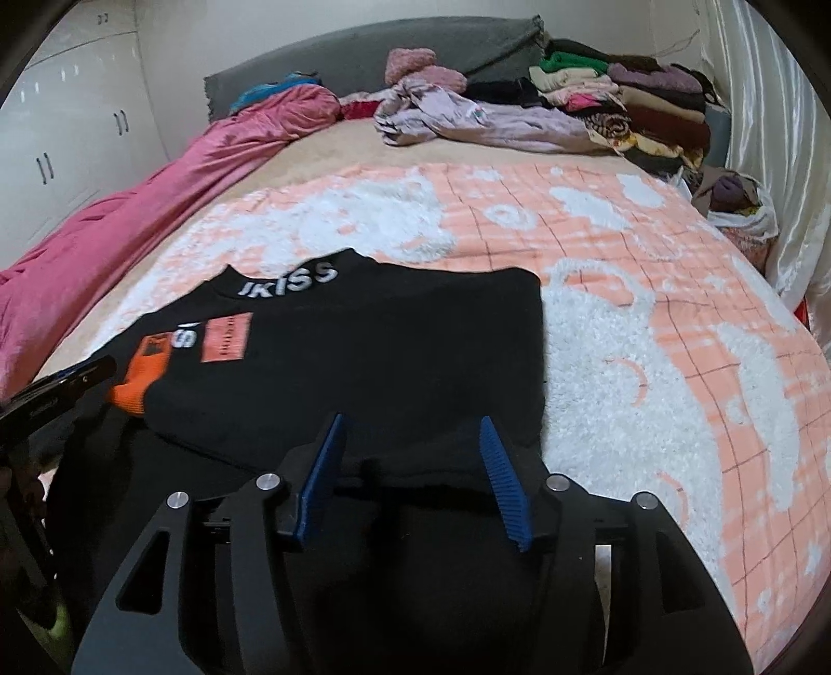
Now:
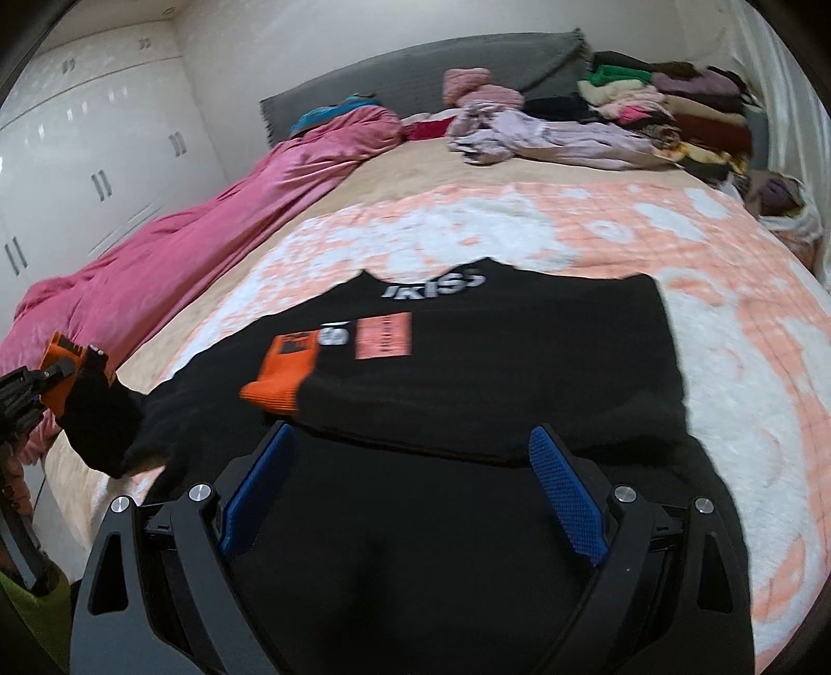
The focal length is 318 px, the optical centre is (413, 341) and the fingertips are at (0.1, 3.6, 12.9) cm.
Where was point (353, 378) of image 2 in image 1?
[192, 383]
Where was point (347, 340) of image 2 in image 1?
[194, 342]
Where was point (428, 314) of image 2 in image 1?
[269, 315]
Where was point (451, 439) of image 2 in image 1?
[249, 454]
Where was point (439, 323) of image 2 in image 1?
[275, 325]
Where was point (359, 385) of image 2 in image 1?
[194, 390]
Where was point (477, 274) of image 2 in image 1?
[331, 268]
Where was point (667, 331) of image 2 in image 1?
[538, 337]
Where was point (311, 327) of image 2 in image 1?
[171, 328]
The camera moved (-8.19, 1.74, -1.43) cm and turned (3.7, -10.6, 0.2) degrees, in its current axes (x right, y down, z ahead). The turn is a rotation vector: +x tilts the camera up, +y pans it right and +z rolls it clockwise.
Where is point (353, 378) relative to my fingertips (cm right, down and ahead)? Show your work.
In image 1: (192, 383)
Lens distortion: too large to triangulate
Depth ≈ 22.9 cm
Right of the camera ≈ -4.4 cm
Down from the camera ≈ 2.8 cm
Offset = (right, down, depth) - fingertips = (-4.4, 2.8, 22.9) - (0.1, 3.6, 12.9) = (-4.5, -0.8, 10.0) cm
Between the fingers? no
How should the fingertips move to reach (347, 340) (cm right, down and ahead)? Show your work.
In image 1: (194, 342)
Lens distortion: too large to triangulate
Depth ≈ 25.8 cm
Right of the camera = (x - centre x) * depth / focal length = (347 - 413) * 25.8 / 318 = -5.4 cm
Down from the camera = (y - centre y) * depth / focal length = (340 - 341) * 25.8 / 318 = -0.1 cm
Offset = (right, down, depth) - fingertips = (-5.4, -0.1, 25.8) - (0.1, 3.6, 12.9) = (-5.5, -3.7, 12.9) cm
Between the fingers? no
